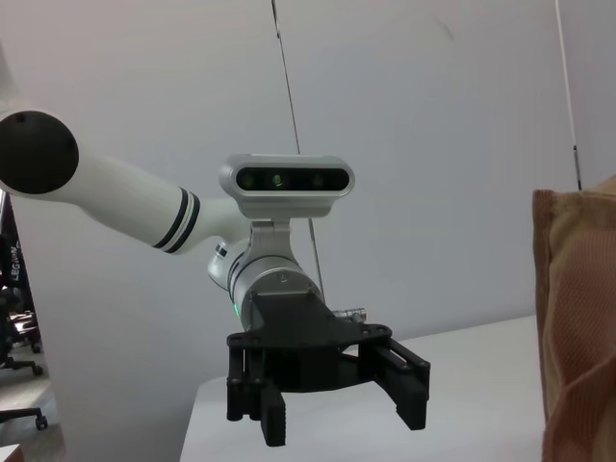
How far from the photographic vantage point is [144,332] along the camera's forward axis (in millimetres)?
814

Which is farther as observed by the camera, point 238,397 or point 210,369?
point 210,369

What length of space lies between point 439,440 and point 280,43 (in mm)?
552

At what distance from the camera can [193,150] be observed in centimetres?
80.4

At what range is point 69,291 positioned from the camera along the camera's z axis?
2.639 feet

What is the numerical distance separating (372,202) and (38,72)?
1.576 feet

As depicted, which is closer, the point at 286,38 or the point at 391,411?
the point at 391,411

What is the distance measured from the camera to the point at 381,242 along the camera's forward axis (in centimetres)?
84.0

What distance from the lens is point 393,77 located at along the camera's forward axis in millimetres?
828

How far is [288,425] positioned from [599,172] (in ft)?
1.87

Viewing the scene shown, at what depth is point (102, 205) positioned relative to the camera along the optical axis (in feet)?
1.53

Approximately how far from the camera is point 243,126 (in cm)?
80.7

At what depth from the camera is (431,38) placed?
0.83 metres

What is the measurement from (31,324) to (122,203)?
4.22 metres

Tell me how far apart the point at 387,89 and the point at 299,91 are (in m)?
0.12

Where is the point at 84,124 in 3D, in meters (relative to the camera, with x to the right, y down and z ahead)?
(-0.308, -0.144, 0.785)

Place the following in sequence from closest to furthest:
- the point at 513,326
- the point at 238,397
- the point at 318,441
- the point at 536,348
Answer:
1. the point at 238,397
2. the point at 318,441
3. the point at 536,348
4. the point at 513,326

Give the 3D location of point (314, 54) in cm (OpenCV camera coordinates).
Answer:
(-0.1, -24.8, 81.2)

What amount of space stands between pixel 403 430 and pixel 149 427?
1.388ft

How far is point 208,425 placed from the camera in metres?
0.64

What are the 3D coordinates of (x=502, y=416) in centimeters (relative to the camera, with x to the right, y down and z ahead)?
(17.4, 17.0, 54.5)

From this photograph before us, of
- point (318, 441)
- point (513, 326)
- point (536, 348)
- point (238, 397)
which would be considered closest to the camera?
point (238, 397)

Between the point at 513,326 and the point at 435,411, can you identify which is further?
the point at 513,326
